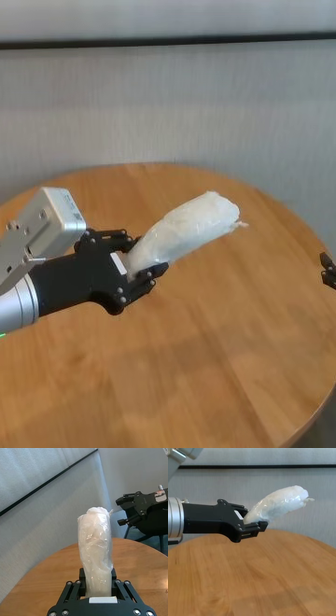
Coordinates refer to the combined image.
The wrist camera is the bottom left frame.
[request] Say the depth of the sandbag seen at 95,553. Tell me briefly.
[reply] Roughly 6.1 inches from the viewpoint.
[request] What is the distance between the camera and the clamp seen at 97,586? Tell me briefly.
[reply] Maybe 5.6 inches.
[request] Estimate the extra distance from the camera to pixel 108,458 compared with pixel 92,594. Tell me briefly.
[reply] I'd say 35.9 inches.
[request] Distance from camera to pixel 125,574: does it exceed 32 inches? (Y/N)
[reply] N
[request] How far away from the viewer does pixel 14,552 sit? Tell me briefly.
[reply] About 21.2 inches from the camera.
[request] How much distance separates the camera from pixel 164,573? Tell me briefly.
[reply] I'd estimate 13.5 inches.
